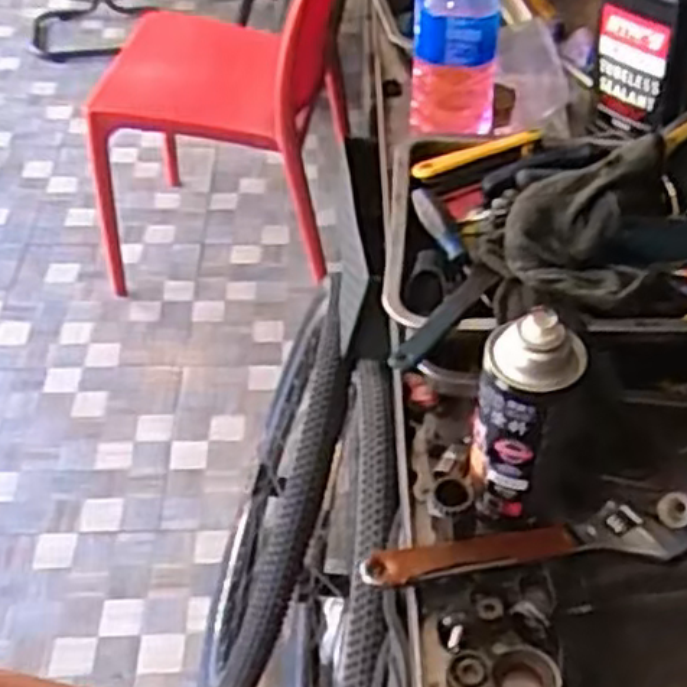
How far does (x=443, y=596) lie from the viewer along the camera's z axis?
2.155ft

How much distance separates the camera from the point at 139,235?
2.372 metres

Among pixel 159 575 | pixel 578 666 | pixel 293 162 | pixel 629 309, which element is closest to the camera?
pixel 578 666

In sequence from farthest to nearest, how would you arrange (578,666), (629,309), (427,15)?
(427,15), (629,309), (578,666)

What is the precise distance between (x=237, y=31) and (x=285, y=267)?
530 mm

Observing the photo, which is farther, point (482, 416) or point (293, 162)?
point (293, 162)

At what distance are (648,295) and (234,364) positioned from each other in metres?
1.388

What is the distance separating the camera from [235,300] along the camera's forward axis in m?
2.148

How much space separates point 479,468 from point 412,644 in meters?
0.126

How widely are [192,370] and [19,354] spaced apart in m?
0.358

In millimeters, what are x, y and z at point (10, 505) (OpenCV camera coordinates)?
(-595, 292, 1801)

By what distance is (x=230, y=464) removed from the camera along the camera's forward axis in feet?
6.014

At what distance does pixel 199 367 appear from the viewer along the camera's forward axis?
203.6 cm

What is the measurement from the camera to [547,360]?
1.913ft

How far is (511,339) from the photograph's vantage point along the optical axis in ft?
1.953

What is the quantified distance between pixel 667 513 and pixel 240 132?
142.5cm

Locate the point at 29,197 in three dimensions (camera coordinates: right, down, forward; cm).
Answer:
(-77.0, -36.2, 245.8)

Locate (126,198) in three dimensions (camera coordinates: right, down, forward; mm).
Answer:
(-536, -361, 2457)

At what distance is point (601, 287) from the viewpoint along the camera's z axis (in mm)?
699

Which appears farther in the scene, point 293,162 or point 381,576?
point 293,162

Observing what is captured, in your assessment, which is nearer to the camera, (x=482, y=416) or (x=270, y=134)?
(x=482, y=416)

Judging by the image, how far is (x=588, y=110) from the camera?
105.5 cm

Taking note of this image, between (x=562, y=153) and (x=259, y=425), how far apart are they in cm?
114.2
